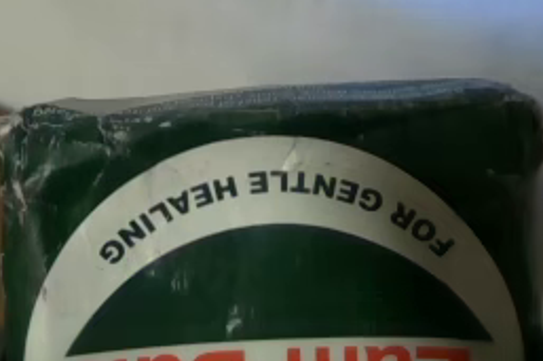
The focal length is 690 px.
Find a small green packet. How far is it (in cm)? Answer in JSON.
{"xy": [273, 321], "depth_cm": 6.8}
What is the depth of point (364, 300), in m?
0.069
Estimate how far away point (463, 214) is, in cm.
7.1
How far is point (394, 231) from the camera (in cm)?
7.0
